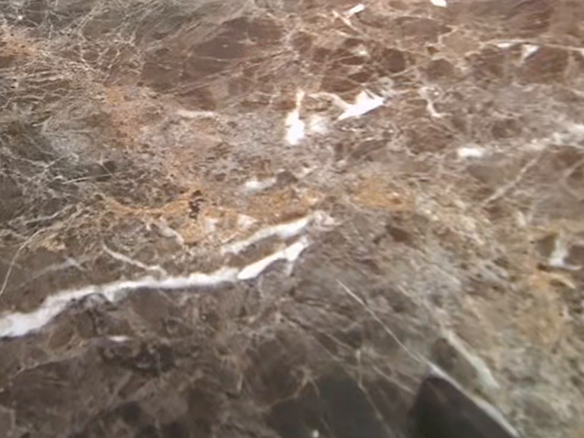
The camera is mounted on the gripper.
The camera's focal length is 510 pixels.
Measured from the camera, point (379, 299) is 7 inches away.
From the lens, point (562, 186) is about 8 inches away.
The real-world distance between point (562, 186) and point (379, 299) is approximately 3 inches.
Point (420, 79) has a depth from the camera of 9 inches.
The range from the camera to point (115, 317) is 7 inches.
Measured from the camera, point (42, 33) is 9 inches away.
